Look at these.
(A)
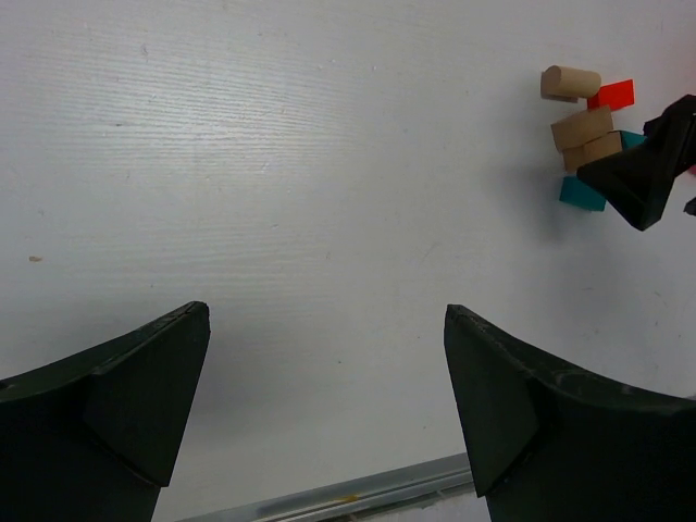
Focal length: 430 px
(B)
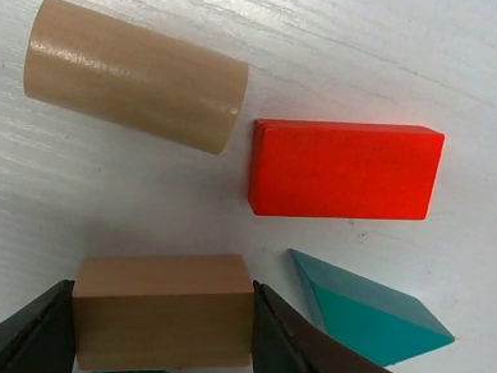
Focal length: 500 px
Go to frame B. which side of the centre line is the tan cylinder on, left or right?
Left.

